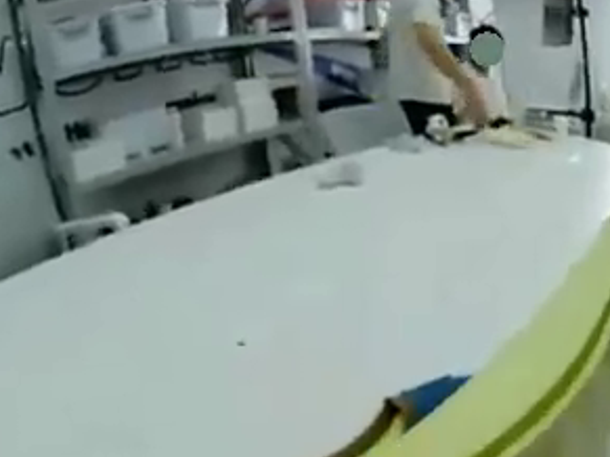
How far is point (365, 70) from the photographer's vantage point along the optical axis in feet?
12.678

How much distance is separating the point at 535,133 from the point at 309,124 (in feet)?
4.722

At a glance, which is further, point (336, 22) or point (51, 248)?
point (336, 22)

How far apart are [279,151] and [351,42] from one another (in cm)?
137.6

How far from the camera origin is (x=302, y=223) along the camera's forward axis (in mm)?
902

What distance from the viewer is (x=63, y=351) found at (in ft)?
1.787

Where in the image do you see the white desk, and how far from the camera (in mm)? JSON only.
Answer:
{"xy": [170, 355], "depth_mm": 521}

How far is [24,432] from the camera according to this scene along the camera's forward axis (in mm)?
390

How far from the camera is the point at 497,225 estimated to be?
822 millimetres

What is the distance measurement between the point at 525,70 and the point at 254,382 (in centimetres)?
513.2

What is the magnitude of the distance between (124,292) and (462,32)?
13.991ft

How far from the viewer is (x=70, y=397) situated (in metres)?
0.451

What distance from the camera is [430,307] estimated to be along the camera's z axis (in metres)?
0.574

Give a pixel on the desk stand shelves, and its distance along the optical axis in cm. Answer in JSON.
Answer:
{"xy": [170, 40], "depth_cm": 217.2}

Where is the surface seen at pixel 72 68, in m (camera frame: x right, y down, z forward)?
(-0.999, -0.771, 1.725)

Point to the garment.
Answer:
(485,428)

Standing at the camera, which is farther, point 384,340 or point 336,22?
point 336,22

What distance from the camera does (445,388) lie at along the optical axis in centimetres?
41.8

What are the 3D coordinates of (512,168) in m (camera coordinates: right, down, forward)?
(0.614, -0.197, 1.217)

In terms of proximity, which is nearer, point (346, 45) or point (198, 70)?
point (198, 70)
